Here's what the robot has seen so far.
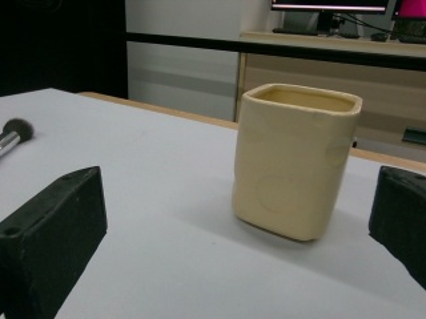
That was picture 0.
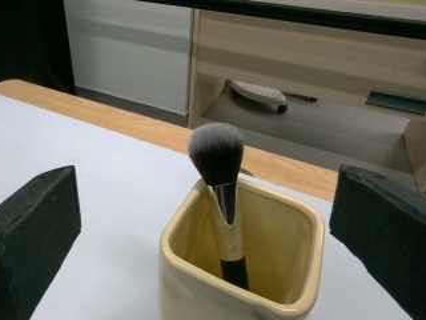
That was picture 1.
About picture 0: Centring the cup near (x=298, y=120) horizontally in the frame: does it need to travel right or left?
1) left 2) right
1) left
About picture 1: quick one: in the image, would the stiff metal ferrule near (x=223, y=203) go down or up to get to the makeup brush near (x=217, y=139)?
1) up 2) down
1) up
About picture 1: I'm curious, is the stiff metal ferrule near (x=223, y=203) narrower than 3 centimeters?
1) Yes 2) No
1) Yes
